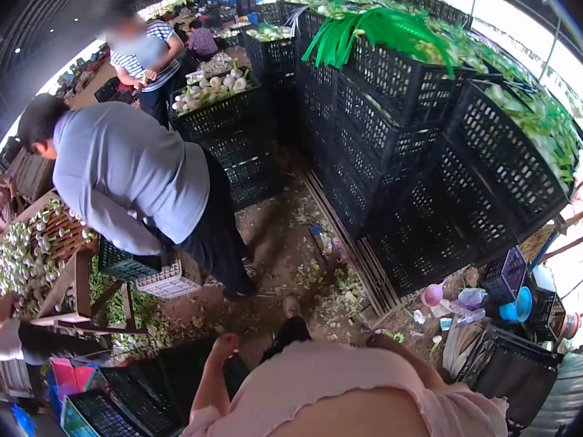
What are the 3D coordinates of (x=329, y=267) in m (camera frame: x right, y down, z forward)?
(0.256, 0.326, 1.483)

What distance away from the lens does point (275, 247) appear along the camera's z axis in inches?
63.59

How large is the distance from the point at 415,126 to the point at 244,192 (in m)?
1.21

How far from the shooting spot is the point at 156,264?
1003mm

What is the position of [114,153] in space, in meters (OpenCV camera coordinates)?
(-0.410, -0.157, 0.387)

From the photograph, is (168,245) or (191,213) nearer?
(191,213)

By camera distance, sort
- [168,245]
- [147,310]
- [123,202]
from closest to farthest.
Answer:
[123,202], [168,245], [147,310]

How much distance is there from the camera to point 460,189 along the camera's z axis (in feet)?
2.01

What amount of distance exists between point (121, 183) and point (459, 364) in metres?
1.98

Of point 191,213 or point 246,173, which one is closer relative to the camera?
point 191,213

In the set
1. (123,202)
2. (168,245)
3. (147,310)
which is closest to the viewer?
(123,202)

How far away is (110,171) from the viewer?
39.6 cm

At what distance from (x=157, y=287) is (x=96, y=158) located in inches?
43.21

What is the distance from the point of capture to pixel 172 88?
4.030 ft

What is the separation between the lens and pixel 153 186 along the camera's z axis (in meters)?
0.50

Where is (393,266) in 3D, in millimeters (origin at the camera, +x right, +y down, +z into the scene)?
(628, 293, 1272)

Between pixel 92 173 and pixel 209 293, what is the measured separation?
4.110 feet

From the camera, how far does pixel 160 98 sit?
4.665ft

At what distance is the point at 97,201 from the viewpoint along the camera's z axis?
0.39m

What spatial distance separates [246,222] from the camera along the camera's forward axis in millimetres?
1697

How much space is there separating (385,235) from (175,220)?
1.14 m

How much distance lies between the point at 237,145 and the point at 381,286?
3.980ft

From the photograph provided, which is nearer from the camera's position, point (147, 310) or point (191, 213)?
point (191, 213)
